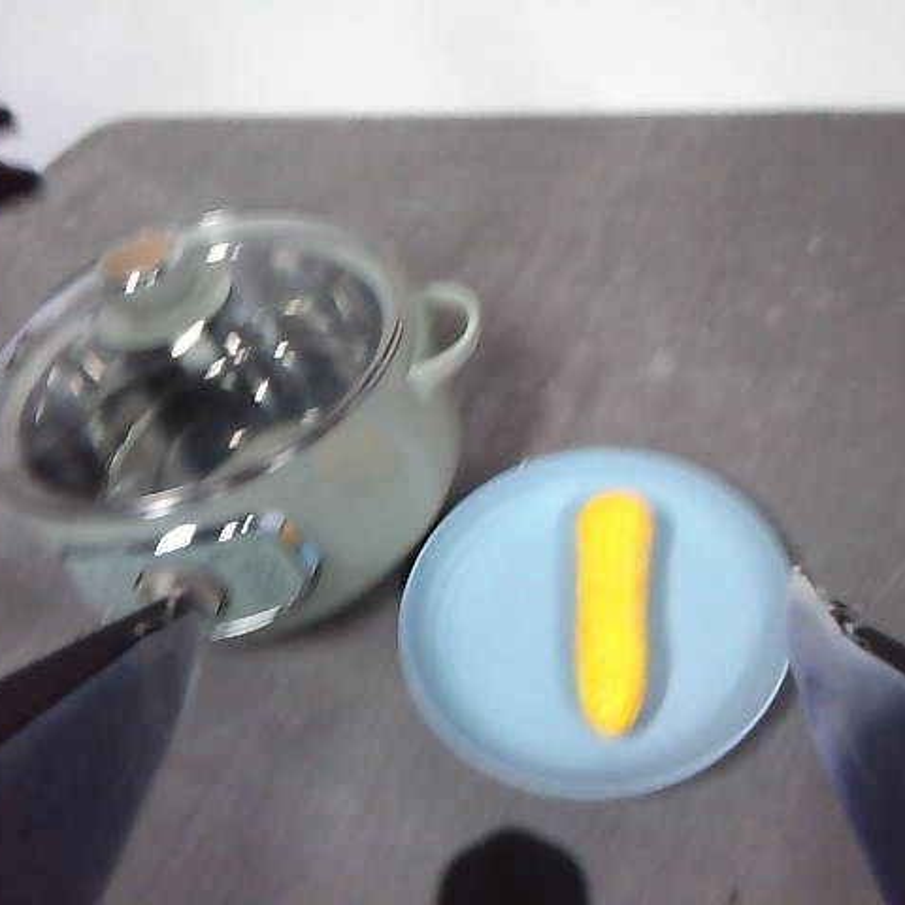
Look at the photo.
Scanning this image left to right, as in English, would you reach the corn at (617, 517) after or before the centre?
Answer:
after
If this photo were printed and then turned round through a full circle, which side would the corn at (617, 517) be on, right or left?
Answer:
right
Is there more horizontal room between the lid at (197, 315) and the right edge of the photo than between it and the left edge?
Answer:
yes
